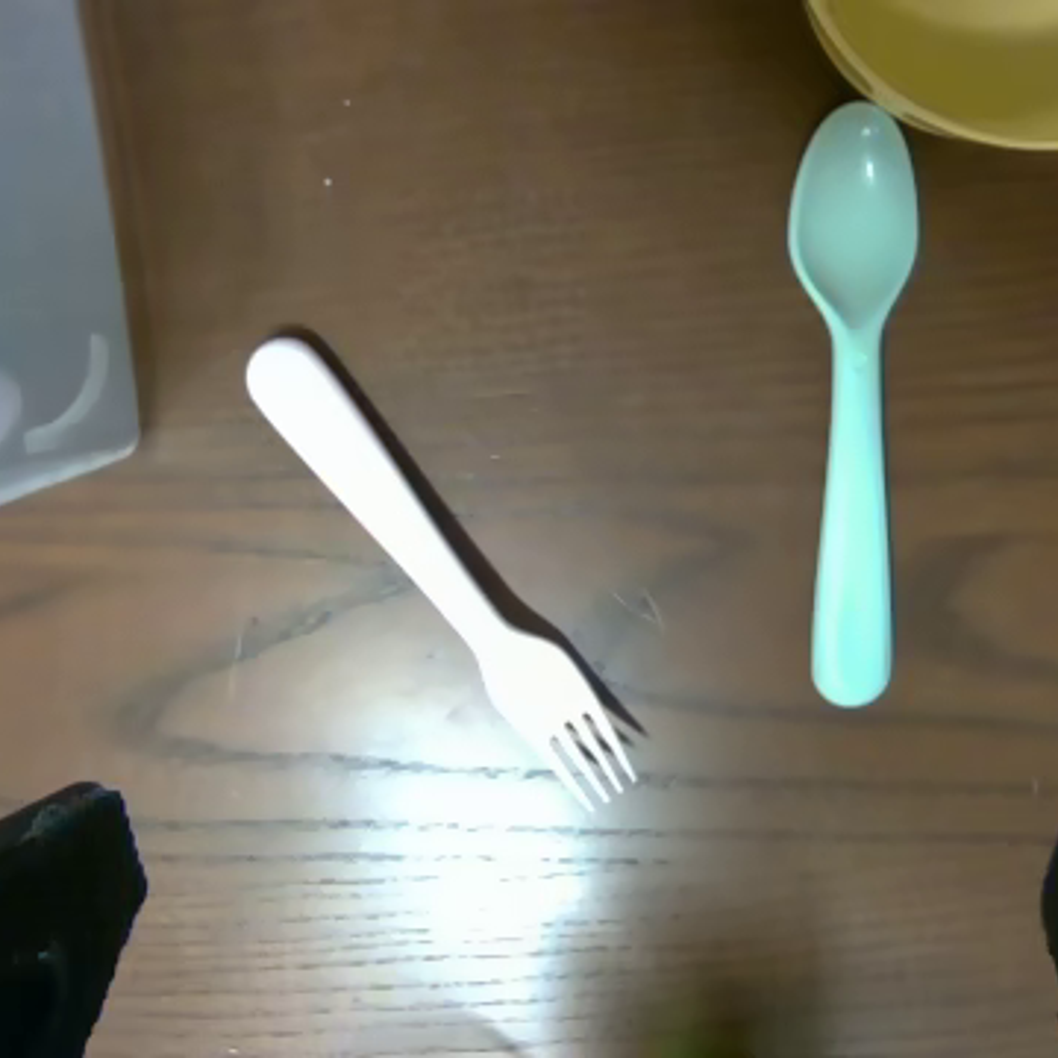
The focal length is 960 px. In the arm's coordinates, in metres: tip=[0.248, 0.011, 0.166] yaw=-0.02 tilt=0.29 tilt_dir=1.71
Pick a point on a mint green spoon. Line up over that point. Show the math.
Mint green spoon: pixel (856, 189)
Going straight down, the gripper lands at: (607, 555)
Error right in the image ≈ 0.062 m
Error up in the image ≈ 0.098 m
Image right, in the arm's axes = (cos(yaw), sin(yaw)) = (cos(-0.02), sin(-0.02)) = (1.000, -0.020)
Image up, in the arm's axes = (-sin(yaw), cos(yaw)) = (0.020, 1.000)
Move = error right × image right + error up × image up = 0.062 × (1.000, -0.020) + 0.098 × (0.020, 1.000) = (0.064, 0.097) m
Goal = tip + move = (0.248, 0.011) + (0.064, 0.097) = (0.312, 0.108) m
Length of the move = √(0.064² + 0.097²) = 0.116 m
Lined up before the move (within 0.02 m)? 0.116 ≥ 0.02, so no
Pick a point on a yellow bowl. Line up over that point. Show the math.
Yellow bowl: pixel (1038, 74)
Going straight down, the gripper lands at: (607, 555)
Error right in the image ≈ 0.106 m
Error up in the image ≈ 0.126 m
Image right, in the arm's axes = (cos(yaw), sin(yaw)) = (cos(-0.02), sin(-0.02)) = (1.000, -0.020)
Image up, in the arm's axes = (-sin(yaw), cos(yaw)) = (0.020, 1.000)
Move = error right × image right + error up × image up = 0.106 × (1.000, -0.020) + 0.126 × (0.020, 1.000) = (0.109, 0.124) m
Goal = tip + move = (0.248, 0.011) + (0.109, 0.124) = (0.357, 0.135) m
Length of the move = √(0.109² + 0.124²) = 0.165 m
Lined up before the move (within 0.02 m)? 0.165 ≥ 0.02, so no
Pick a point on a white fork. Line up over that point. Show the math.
White fork: pixel (542, 692)
Going straight down, the gripper lands at: (607, 555)
Error right in the image ≈ -0.018 m
Error up in the image ≈ -0.040 m
Image right, in the arm's axes = (cos(yaw), sin(yaw)) = (cos(-0.02), sin(-0.02)) = (1.000, -0.020)
Image up, in the arm's axes = (-sin(yaw), cos(yaw)) = (0.020, 1.000)
Move = error right × image right + error up × image up = -0.018 × (1.000, -0.020) + (-0.040) × (0.020, 1.000) = (-0.019, -0.040) m
Goal = tip + move = (0.248, 0.011) + (-0.019, -0.040) = (0.229, -0.029) m
Length of the move = √((-0.019)² + (-0.040)²) = 0.044 m
Lined up before the move (within 0.02 m)? 0.044 ≥ 0.02, so no
